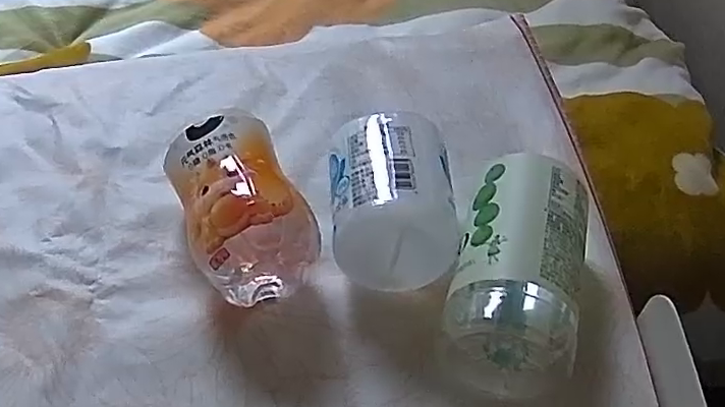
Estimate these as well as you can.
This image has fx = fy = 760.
Q: How long is the frosted white cup seen at [395, 237] in actual size?
A: around 88 mm
Q: The frosted white cup seen at [395, 237] — how wide is it in reality?
A: around 57 mm
